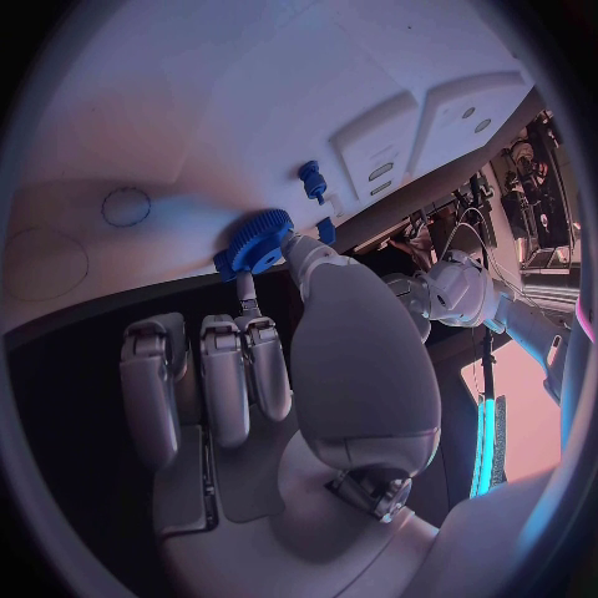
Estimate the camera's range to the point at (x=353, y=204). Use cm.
18.9
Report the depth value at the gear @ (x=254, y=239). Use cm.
12.9
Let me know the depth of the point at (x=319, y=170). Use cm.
10.2
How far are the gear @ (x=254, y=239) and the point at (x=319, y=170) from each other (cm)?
6.5
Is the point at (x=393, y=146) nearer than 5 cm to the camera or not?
no
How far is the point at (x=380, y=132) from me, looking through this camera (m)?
0.070
